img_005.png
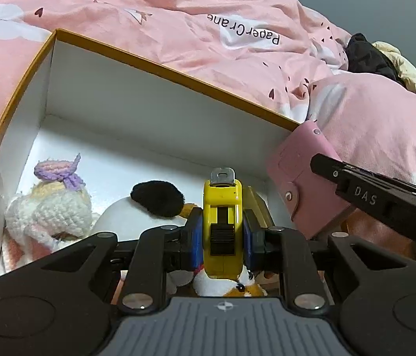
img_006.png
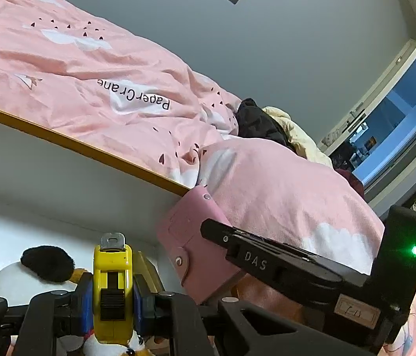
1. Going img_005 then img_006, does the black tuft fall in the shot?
yes
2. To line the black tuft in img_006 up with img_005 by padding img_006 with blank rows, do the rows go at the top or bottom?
bottom
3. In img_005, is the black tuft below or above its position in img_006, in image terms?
above
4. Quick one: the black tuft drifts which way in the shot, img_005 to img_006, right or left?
left
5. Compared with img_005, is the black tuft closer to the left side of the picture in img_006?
yes
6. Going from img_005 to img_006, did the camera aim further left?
no
